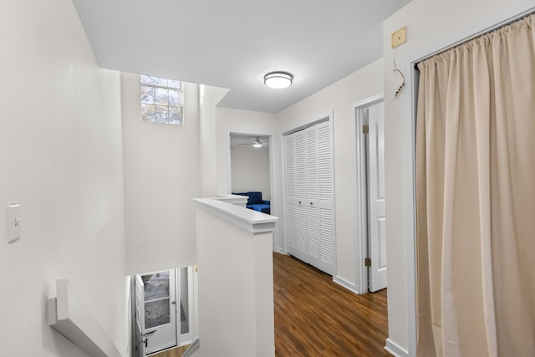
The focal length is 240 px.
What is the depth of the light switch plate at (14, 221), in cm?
76.7
